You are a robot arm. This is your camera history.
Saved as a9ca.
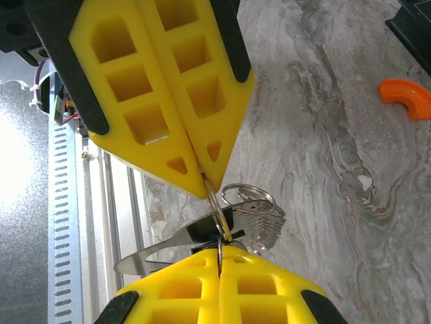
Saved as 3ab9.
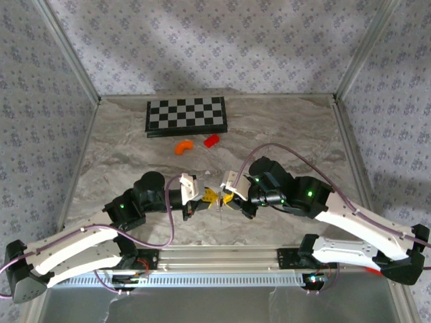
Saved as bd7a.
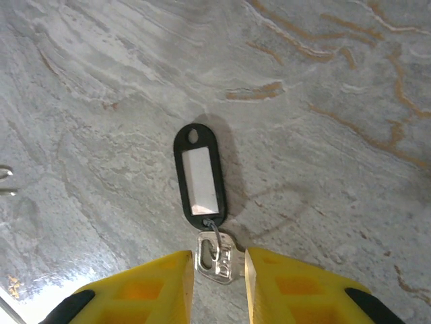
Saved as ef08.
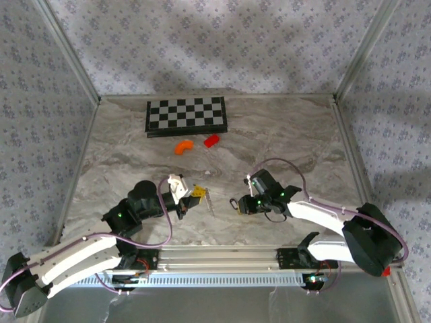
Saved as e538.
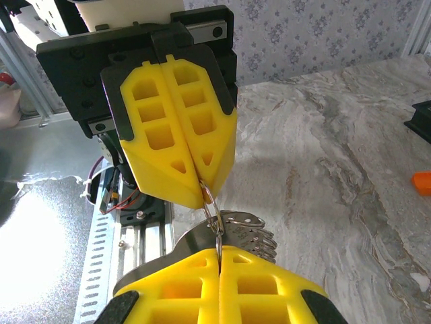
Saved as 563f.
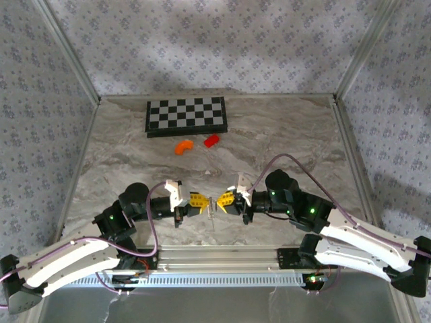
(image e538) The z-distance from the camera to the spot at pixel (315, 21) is 658 millimeters.
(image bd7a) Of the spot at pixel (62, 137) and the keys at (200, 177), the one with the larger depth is the spot at pixel (62, 137).
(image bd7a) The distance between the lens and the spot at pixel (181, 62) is 121 millimeters.
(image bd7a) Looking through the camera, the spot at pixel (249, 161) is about 111 millimeters away.
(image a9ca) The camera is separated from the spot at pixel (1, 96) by 421 millimeters.
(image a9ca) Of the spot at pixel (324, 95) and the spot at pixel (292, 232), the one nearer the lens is the spot at pixel (292, 232).
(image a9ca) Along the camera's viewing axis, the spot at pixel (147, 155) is 77 millimeters out.
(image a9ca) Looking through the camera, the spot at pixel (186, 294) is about 74 millimeters away.
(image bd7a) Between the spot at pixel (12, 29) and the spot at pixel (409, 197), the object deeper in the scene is the spot at pixel (12, 29).
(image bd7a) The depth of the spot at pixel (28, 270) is 190 millimeters.
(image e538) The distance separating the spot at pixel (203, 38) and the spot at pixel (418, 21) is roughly 839 millimeters.
